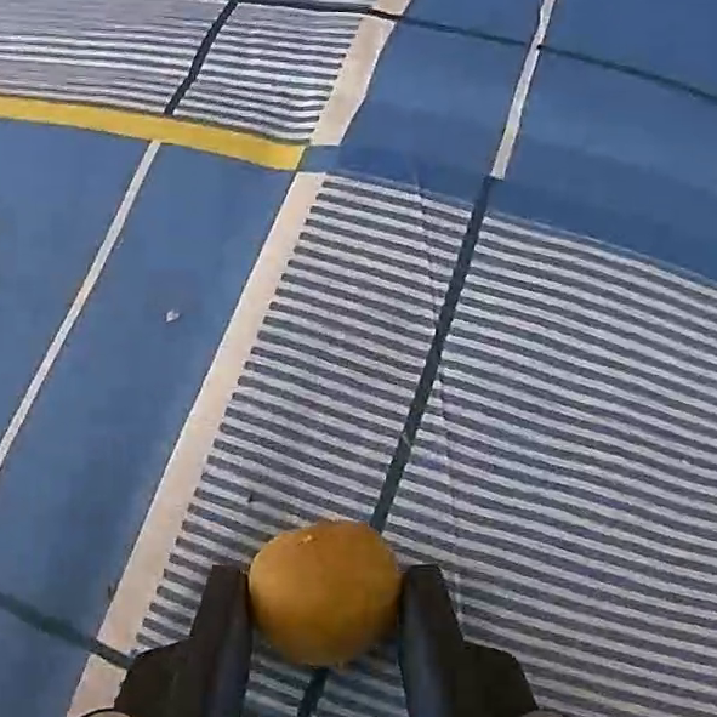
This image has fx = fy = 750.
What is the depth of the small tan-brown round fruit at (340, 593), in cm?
11.5
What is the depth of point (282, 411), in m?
0.139
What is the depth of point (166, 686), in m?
0.088
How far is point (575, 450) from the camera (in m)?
0.128
